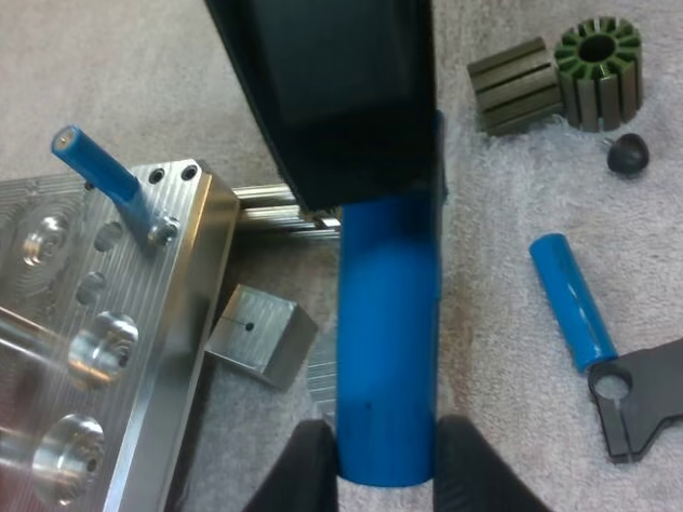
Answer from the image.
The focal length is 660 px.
range to the dark ribbed block at (518, 84) - 33 cm.
the small metal block at (256, 337) to the black bracket at (645, 396) straight line - 18 cm.
sensor-to-small metal block at (256, 337) distance - 33 cm.
true distance the point at (12, 84) to the small black knob at (628, 155) - 52 cm.
depth to the black bracket at (645, 396) - 26 cm.
